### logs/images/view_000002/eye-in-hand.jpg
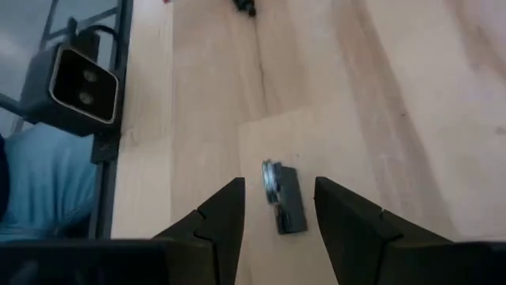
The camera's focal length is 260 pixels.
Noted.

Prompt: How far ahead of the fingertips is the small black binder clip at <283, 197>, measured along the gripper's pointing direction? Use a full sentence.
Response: Moving straight along its axis, the tool tip reaches the level of the small black binder clip at <283, 197> after 1.3cm.

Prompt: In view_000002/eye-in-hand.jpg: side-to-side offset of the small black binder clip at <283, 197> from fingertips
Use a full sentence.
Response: To be in line with the small black binder clip at <283, 197>, the fingertips should slide 0.4cm right.

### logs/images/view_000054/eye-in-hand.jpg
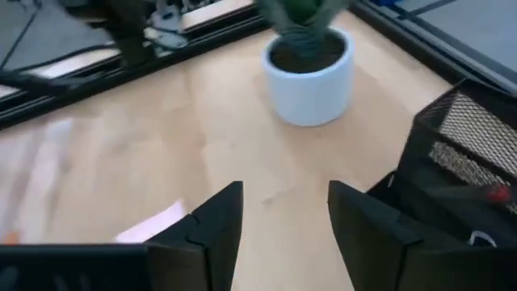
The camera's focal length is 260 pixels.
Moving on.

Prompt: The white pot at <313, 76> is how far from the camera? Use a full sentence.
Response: Looking through the camera, the white pot at <313, 76> is about 24.9cm away.

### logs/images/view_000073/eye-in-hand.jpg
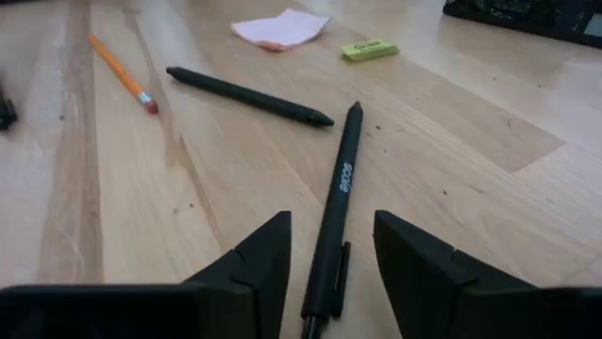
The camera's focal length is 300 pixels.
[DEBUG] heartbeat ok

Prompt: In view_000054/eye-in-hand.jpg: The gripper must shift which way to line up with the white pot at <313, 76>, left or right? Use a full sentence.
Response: With respect to the fingers, the white pot at <313, 76> is located on the right.

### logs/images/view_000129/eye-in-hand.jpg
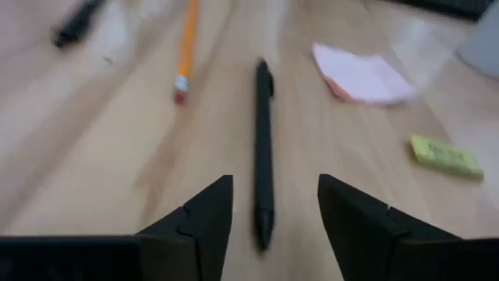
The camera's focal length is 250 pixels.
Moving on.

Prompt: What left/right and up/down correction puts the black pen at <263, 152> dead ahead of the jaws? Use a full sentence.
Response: Aligning the claw with the black pen at <263, 152> in the gripper frame takes 0.3cm left and 0.3cm up.

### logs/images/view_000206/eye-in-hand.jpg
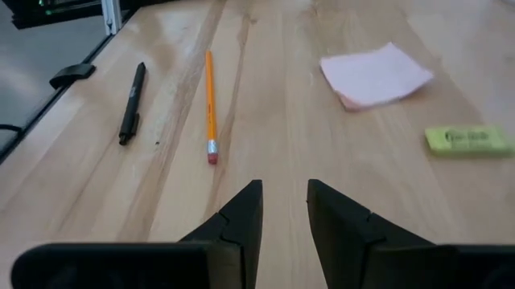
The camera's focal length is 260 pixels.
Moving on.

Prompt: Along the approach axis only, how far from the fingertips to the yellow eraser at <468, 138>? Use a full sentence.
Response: In the pointing direction, the distance still to close between the jaws and the yellow eraser at <468, 138> is 6.5cm.

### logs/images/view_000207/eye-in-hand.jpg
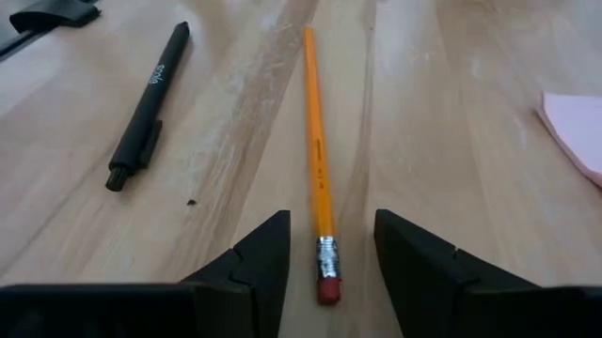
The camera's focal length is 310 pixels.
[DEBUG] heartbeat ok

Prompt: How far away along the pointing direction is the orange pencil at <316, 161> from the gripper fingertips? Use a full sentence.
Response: Along the tool axis, the orange pencil at <316, 161> sits beyond the tool tip by 2.8cm.

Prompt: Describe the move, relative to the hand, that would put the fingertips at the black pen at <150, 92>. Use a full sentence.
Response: The gripper-frame move from the fingertips to the black pen at <150, 92> is 8.8cm left, 3.9cm up and 6.3cm forward.

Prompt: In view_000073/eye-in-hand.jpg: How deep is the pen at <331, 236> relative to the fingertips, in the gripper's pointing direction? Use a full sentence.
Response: The forward distance from the fingertips along the tool axis to the pen at <331, 236> is 1.0cm.

